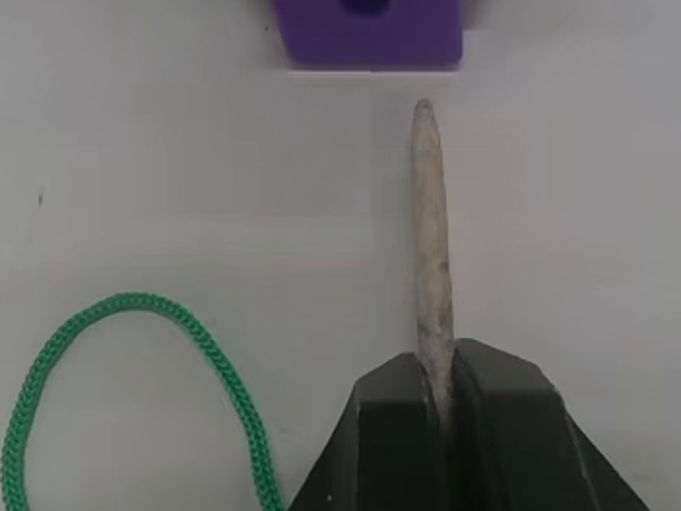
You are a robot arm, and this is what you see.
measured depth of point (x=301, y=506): 0.070 m.
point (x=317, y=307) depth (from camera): 0.111 m.
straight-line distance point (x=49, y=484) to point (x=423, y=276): 0.060 m.
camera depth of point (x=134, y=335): 0.115 m.
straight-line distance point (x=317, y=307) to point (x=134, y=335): 0.028 m.
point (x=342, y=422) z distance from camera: 0.077 m.
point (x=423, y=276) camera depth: 0.107 m.
